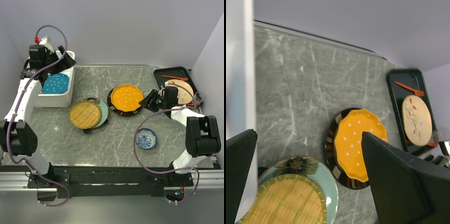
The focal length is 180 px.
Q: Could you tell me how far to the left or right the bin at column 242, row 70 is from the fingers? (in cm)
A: left 10.3 cm
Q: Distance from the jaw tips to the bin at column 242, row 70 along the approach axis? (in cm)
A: approx. 13.4 cm
